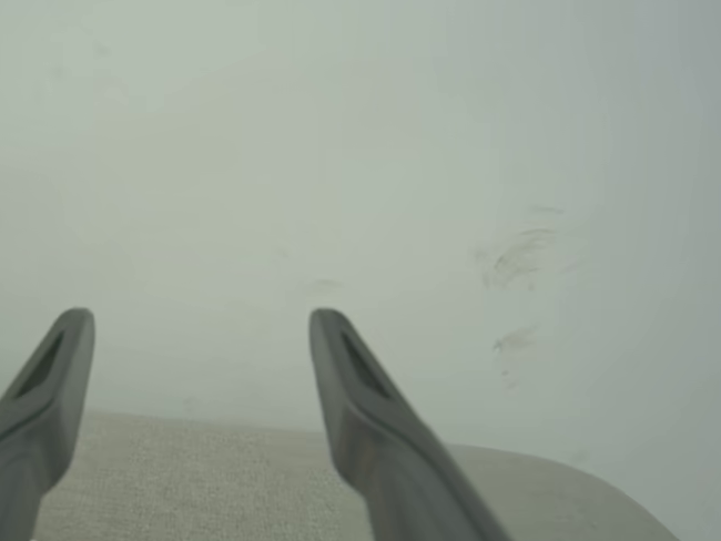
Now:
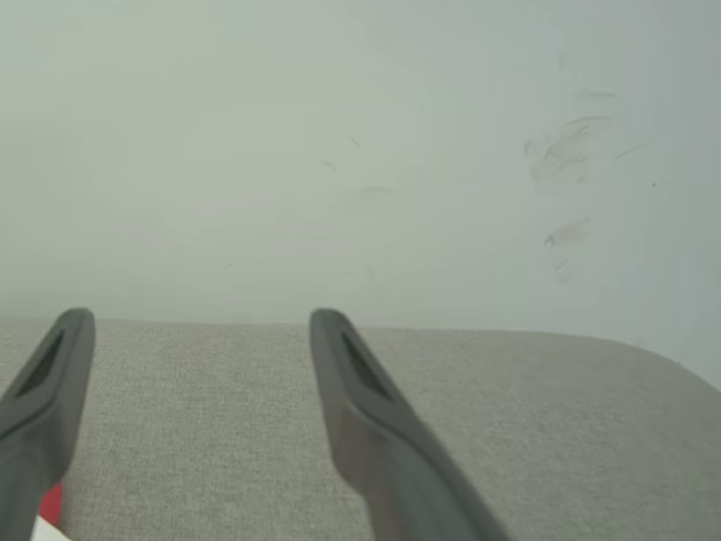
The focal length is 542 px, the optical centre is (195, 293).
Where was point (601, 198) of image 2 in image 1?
[548, 310]
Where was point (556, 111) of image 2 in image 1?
[507, 222]
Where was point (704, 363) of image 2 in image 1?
[644, 477]
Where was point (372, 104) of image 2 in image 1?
[328, 200]
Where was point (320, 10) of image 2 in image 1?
[282, 104]
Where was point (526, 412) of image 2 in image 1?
out of view
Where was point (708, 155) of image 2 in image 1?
[650, 276]
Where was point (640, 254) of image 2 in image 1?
[584, 367]
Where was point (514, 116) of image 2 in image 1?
[466, 224]
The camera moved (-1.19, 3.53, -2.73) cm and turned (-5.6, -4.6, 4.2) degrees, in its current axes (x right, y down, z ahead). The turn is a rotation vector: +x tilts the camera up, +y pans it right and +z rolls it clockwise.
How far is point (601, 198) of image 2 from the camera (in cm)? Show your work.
In image 1: (548, 310)
Lens distortion: too large to triangulate
Depth by eye ≈ 56.6 cm
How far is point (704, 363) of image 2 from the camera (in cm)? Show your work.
In image 1: (644, 477)
Lens distortion: too large to triangulate
Depth by eye ≈ 62.9 cm
